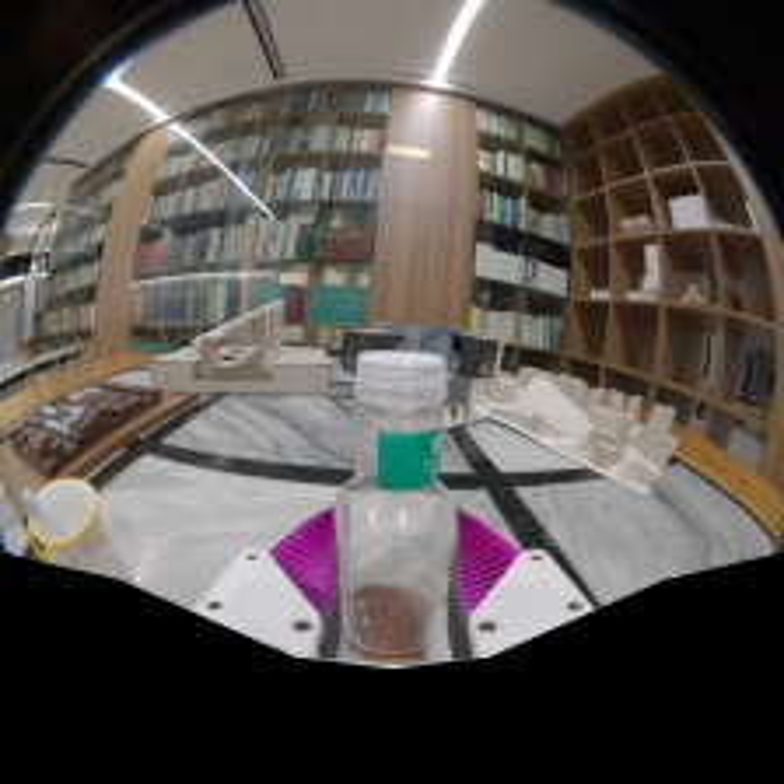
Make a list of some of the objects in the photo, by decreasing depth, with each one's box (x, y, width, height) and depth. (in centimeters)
- wooden bookshelf: [469, 102, 101, 269]; 193.5 cm
- wooden bookshelf: [130, 84, 262, 266]; 189.9 cm
- white architectural model: [150, 301, 182, 95]; 79.6 cm
- white architectural model: [472, 368, 207, 126]; 49.9 cm

